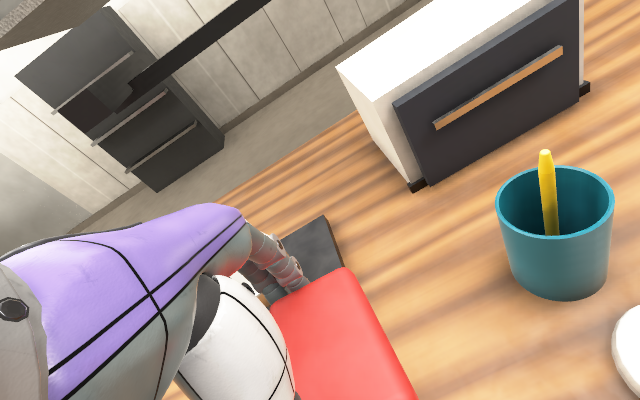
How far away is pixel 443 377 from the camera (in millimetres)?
291

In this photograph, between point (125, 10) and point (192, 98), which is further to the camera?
point (192, 98)

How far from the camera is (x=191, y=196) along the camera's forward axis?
3127 millimetres

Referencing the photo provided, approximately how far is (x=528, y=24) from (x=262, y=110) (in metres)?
3.666

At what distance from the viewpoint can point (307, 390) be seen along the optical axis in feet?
0.483

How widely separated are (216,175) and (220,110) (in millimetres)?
1043

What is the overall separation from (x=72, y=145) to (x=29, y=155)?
1.600 ft

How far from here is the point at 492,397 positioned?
264 mm

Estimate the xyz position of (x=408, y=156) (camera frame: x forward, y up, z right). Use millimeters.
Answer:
(428, 60, 121)

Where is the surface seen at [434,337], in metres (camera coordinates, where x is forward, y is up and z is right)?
(0.318, -0.140, 0.117)

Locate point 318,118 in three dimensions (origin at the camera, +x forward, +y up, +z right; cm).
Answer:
(283.0, 74.0, -1.4)

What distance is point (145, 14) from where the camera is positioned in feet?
10.133

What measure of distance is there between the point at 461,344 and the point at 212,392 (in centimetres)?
29.1

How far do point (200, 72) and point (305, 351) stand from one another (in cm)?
388.3

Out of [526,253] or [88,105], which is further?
[88,105]

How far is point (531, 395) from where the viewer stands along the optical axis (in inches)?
9.94

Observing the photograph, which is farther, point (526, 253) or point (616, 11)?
point (616, 11)

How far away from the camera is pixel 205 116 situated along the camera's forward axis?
3609 mm

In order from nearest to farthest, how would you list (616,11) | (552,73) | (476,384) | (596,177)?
1. (596,177)
2. (476,384)
3. (552,73)
4. (616,11)

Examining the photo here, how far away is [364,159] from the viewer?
22.88 inches

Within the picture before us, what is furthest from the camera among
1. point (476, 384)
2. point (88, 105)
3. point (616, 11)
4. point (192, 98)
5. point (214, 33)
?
point (192, 98)

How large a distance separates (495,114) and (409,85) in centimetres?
12.5

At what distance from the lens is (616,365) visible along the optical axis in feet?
0.778
